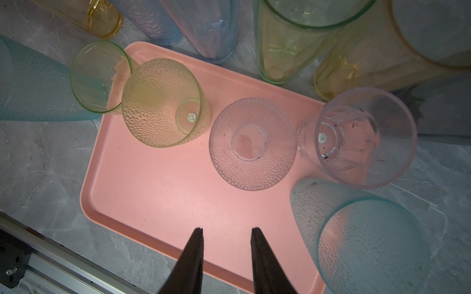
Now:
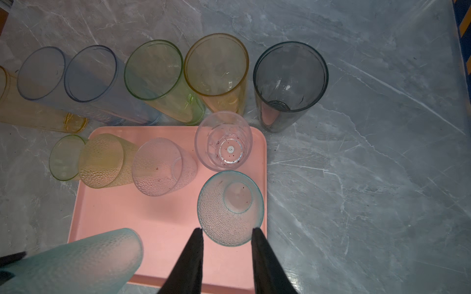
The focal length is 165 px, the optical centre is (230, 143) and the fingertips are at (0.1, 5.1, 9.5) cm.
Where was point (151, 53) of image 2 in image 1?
out of view
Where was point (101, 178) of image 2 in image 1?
[148, 127]
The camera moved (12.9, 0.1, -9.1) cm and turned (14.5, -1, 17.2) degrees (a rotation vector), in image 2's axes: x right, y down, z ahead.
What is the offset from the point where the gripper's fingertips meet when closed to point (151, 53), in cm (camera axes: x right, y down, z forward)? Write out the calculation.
Same point in image 1: out of view, so can't triangulate
Estimated depth: about 23.3 cm
Right of the camera: about -11.1 cm
Down from the camera: about -11.9 cm
Offset = (right, down, depth) - fingertips = (-11.1, -11.9, 23.3) - (0.1, 5.1, 9.5) = (-11.2, -17.0, 13.8) cm
Would the fingertips close on that exact spot? no
